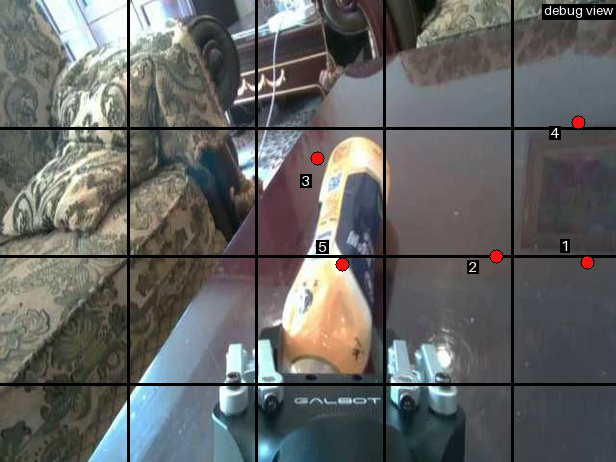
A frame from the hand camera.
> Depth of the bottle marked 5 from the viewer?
Around 19.7 centimetres.
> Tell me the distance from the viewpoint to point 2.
Around 26.2 centimetres.
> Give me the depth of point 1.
Around 23.3 centimetres.
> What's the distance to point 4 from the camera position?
Around 34.3 centimetres.
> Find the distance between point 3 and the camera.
Around 47.5 centimetres.
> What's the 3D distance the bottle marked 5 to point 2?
Around 15.1 centimetres.
